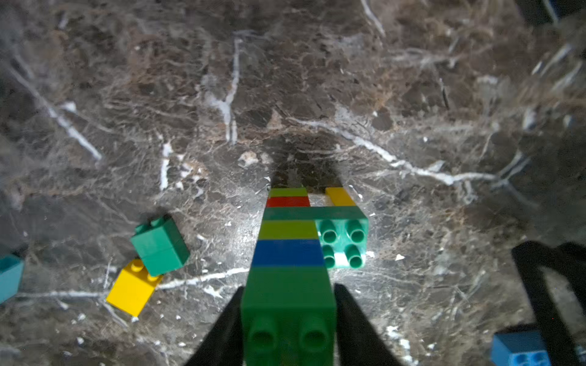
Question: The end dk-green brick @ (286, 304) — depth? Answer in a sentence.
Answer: As far as I can tell, the end dk-green brick @ (286, 304) is 0.067 meters from the camera.

